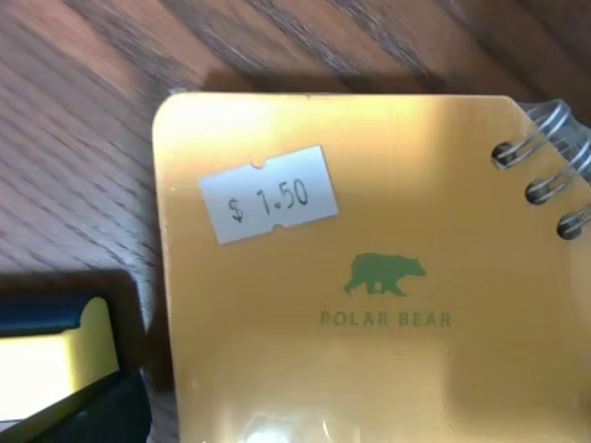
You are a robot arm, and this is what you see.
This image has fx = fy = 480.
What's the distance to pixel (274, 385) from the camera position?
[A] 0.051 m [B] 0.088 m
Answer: B
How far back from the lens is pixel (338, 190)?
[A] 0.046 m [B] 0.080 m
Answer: B
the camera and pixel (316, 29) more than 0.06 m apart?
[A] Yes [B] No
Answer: A
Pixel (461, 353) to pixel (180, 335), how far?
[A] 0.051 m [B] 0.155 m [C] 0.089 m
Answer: A
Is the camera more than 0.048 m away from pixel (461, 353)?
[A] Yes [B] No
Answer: A
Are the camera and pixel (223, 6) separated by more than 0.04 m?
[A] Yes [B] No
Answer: A
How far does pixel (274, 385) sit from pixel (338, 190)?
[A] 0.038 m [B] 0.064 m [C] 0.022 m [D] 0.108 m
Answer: A
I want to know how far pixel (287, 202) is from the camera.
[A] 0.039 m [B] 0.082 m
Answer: B
